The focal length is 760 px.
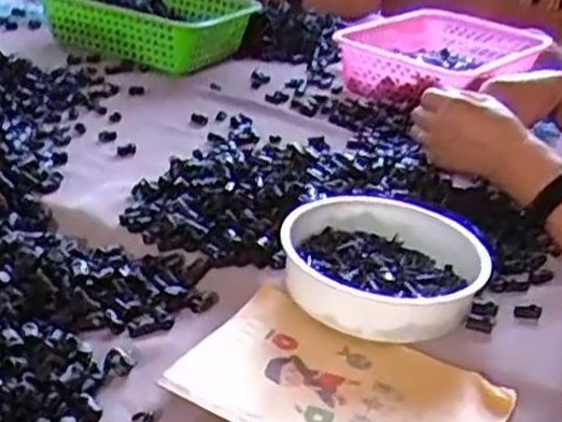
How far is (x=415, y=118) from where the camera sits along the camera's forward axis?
32.09 inches

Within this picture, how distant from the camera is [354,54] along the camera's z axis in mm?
1075

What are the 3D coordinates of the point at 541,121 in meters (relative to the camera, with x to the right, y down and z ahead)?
(0.334, -0.115, 1.000)

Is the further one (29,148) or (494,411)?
(29,148)

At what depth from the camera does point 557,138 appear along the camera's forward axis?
103.1 centimetres

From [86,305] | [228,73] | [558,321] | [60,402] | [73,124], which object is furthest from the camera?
[228,73]

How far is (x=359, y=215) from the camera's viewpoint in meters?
0.687

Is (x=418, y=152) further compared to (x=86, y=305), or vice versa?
(x=418, y=152)

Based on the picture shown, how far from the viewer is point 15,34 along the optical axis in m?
1.131

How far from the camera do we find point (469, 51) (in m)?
1.363

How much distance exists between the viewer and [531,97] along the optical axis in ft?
3.123

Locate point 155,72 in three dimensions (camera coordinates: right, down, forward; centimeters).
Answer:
(-16.9, -18.6, 102.1)

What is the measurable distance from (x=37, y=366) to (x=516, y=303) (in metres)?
0.387

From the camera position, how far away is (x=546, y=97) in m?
0.956

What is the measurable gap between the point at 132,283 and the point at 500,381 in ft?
0.956

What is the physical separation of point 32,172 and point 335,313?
1.115ft

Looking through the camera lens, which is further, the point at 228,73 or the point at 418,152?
the point at 228,73

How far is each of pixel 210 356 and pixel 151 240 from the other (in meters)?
0.154

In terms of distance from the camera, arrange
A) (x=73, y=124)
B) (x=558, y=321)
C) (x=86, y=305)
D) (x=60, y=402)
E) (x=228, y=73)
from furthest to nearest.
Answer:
(x=228, y=73) > (x=73, y=124) > (x=558, y=321) > (x=86, y=305) > (x=60, y=402)

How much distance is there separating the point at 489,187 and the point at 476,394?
0.311 meters

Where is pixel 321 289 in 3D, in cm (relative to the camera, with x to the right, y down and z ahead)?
(3.0, 5.8, 55.8)

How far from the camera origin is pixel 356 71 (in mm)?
1087

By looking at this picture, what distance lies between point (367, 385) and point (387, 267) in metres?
0.131
